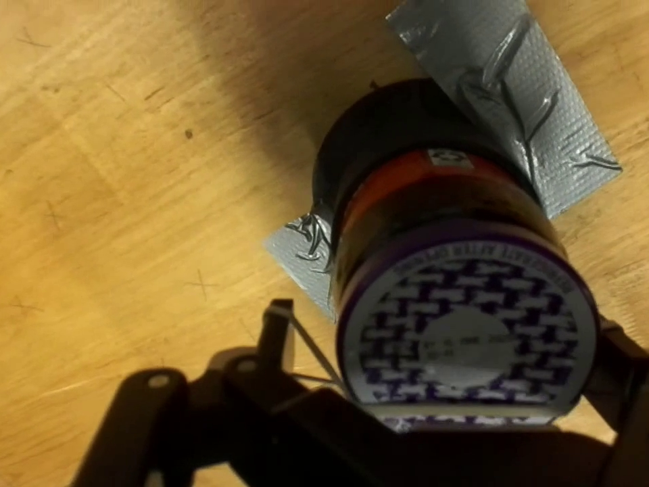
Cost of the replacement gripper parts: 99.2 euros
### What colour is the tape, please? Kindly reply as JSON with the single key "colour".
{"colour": "silver-grey"}

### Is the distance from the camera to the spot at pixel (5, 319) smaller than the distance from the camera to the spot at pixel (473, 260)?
nope

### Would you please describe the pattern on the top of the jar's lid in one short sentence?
The lid has a woven, basket-like pattern around a plain round centre.

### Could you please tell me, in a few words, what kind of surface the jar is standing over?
A light wooden surface

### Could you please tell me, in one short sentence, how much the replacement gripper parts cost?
The replacement gripper parts cost 99.2 euros.

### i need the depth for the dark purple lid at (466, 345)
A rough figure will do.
approx. 5 inches

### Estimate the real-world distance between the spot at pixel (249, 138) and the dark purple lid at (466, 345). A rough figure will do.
approx. 6 inches

